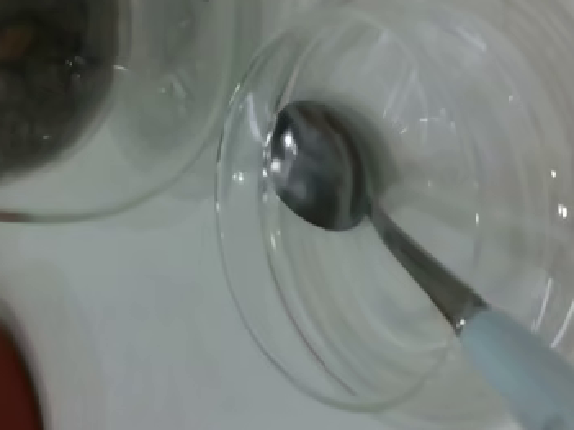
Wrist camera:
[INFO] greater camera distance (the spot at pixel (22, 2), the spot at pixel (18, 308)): The spot at pixel (18, 308)
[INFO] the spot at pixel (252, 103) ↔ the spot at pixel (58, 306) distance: 13.4 cm
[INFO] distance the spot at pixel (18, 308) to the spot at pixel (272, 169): 18.0 cm
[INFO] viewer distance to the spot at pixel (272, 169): 22.2 cm
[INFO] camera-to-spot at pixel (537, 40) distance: 17.8 cm
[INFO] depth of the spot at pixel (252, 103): 24.2 cm
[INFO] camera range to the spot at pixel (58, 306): 33.9 cm
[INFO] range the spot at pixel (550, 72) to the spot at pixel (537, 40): 0.6 cm
